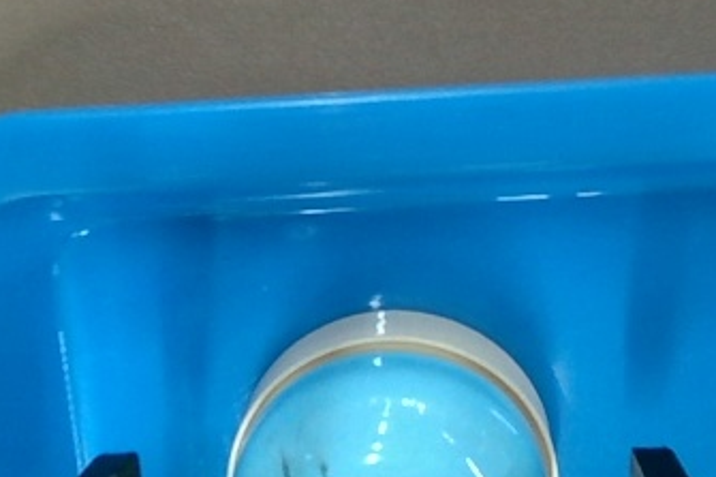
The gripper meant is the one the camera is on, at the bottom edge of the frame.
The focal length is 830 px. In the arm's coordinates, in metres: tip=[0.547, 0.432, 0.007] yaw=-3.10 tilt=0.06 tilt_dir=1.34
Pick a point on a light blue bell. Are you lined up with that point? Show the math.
Light blue bell: at (392, 471)
Spot straight below the gripper: (386, 465)
Offset right in the image: about 0.004 m
Offset up in the image: about 0.014 m
Image right, in the arm's axes = (cos(yaw), sin(yaw)) = (cos(-3.10), sin(-3.10)) = (-0.999, -0.042)
Image up, in the arm's axes = (-sin(yaw), cos(yaw)) = (0.042, -0.999)
Move = offset right * image right + offset up * image up = 0.004 * (-0.999, -0.042) + 0.014 * (0.042, -0.999) = (-0.003, -0.014) m
Goal = tip + move = (0.547, 0.432) + (-0.003, -0.014) = (0.544, 0.418) m
Length of the move = sqrt((-0.003)^2 + (-0.014)^2) = 0.014 m
Lined up (within 0.02 m)? 0.014 < 0.02, so yes
